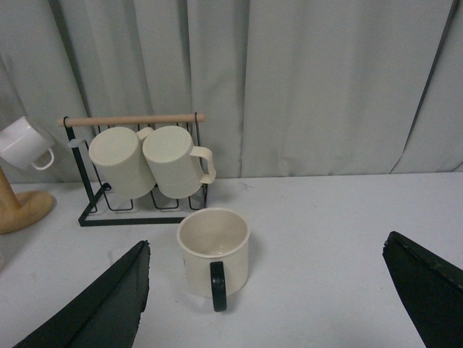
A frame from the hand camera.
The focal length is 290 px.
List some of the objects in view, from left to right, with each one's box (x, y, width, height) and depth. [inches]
- white mug: [0, 117, 54, 53], 19.0 in
- wooden mug stand: [0, 167, 54, 67], 21.2 in
- black wire dish rack: [59, 113, 149, 114], 21.5 in
- white mug: [89, 127, 67, 72], 16.6 in
- white mug: [143, 126, 73, 73], 16.4 in
- white mug: [177, 208, 73, 104], 17.4 in

